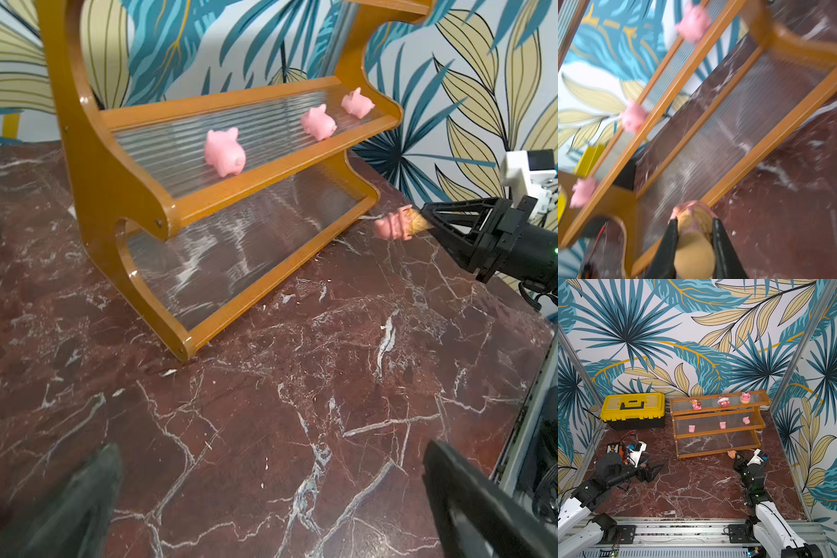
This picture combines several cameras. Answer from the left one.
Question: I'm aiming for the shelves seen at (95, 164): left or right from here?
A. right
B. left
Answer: B.

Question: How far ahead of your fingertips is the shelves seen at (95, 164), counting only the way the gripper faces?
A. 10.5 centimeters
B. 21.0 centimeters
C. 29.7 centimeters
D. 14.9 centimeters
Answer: B.

